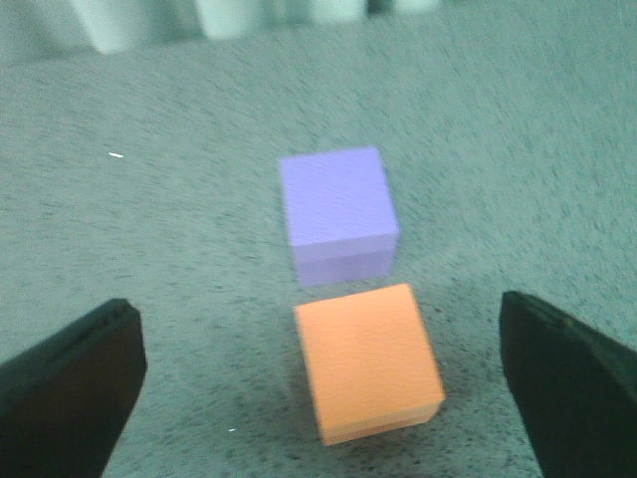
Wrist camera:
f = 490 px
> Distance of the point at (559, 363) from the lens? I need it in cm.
It's about 7.8 cm away.
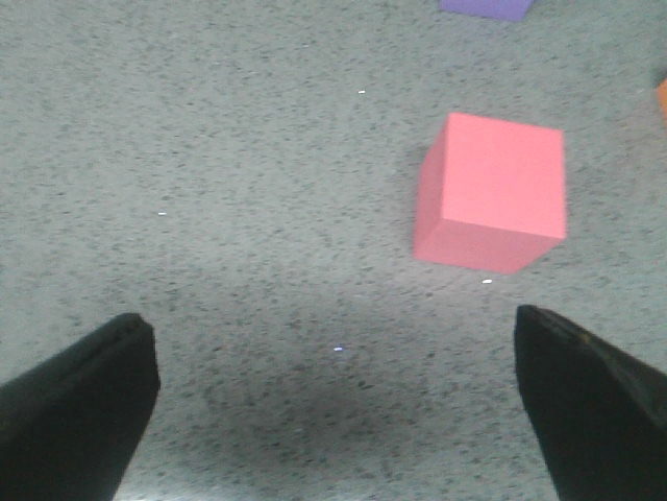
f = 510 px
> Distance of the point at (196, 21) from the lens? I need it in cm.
It's about 34.7 cm away.
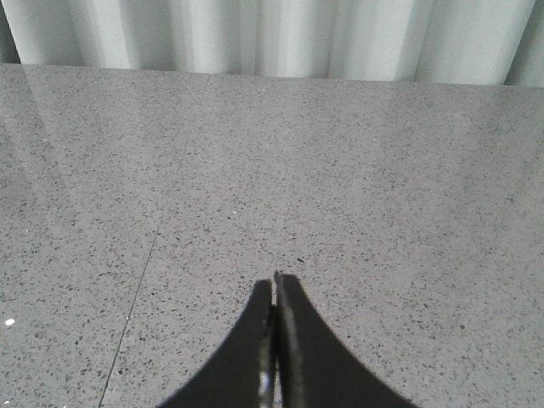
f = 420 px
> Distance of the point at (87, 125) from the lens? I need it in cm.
It's about 49.8 cm away.
